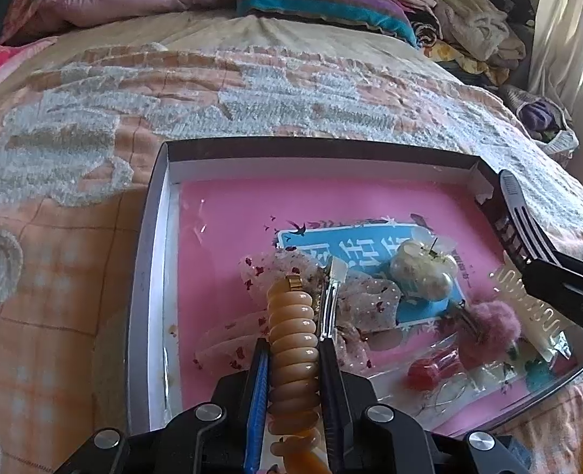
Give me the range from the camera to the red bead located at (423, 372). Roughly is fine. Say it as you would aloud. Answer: six inches
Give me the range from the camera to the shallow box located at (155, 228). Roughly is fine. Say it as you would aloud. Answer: seven inches
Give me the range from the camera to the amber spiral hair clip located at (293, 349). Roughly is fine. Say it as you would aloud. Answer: four inches
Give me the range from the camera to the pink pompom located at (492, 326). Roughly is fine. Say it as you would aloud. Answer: six inches
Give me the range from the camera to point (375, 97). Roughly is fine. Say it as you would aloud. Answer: eighteen inches
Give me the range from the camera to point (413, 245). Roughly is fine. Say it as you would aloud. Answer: eight inches
